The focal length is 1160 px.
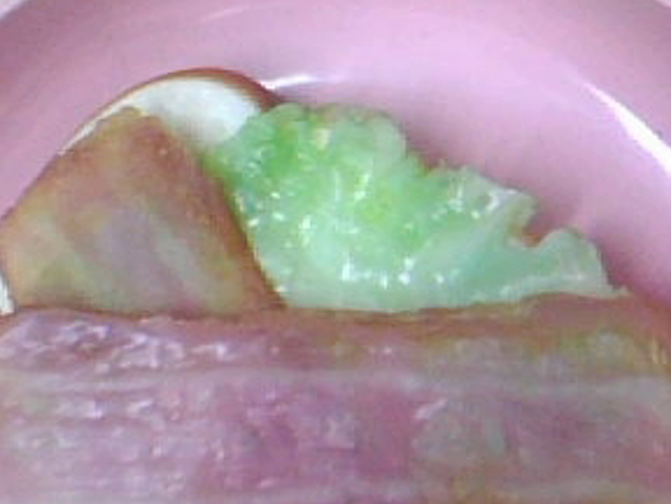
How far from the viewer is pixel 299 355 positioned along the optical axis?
19.9 centimetres

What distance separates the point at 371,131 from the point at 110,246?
0.164ft

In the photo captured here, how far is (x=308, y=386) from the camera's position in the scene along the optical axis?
198mm

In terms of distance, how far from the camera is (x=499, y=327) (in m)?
0.20

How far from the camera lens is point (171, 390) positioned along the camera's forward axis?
20.0 centimetres

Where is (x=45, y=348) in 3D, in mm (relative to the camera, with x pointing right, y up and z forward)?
(-52, -17, 204)

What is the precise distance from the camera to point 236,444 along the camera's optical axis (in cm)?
19.8

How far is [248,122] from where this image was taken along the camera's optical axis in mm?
207

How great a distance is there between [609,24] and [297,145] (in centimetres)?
5.6

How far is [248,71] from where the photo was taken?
22.5 cm

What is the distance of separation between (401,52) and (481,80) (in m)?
0.02

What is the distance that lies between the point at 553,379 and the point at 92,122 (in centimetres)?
9.5

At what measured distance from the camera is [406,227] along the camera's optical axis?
20.0 centimetres

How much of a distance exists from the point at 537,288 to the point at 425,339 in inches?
0.80

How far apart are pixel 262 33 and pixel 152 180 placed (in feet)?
0.13

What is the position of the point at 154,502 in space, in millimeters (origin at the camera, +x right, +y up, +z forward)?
(-31, -43, 199)

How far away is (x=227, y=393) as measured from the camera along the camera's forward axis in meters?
0.20

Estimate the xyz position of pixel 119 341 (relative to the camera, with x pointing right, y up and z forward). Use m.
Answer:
(-0.038, -0.016, 0.201)
